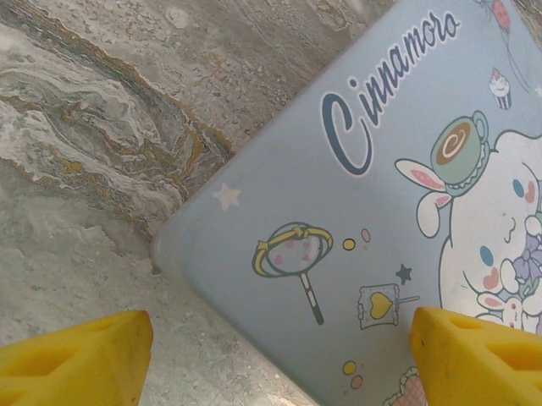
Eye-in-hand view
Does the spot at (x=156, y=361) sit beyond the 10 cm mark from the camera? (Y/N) Y
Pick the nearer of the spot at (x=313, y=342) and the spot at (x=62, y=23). Weighing the spot at (x=313, y=342) against the spot at (x=62, y=23) for camera distance, the nearer is the spot at (x=313, y=342).
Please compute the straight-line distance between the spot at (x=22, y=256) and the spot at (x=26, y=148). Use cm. Going straight from the spot at (x=22, y=256) to the spot at (x=26, y=148) covers 4.0 cm.
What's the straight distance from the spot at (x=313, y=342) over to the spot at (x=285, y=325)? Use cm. In the real scene, the spot at (x=313, y=342) and the spot at (x=285, y=325) are separated by 0.9 cm, point to point.
